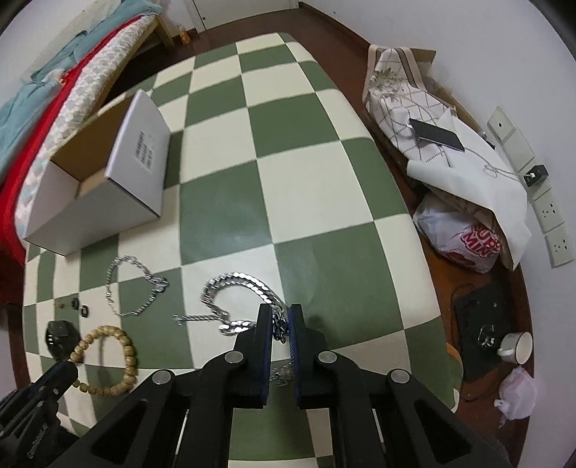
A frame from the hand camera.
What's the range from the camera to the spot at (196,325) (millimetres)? 152 millimetres from the camera.
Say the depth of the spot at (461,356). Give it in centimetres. Around 44 centimetres.
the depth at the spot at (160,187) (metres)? Estimated at 0.19 metres.
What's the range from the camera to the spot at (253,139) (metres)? The depth is 0.20 metres.
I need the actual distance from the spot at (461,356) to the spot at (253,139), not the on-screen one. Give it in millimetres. About 686 millimetres apart.
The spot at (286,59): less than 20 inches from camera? yes
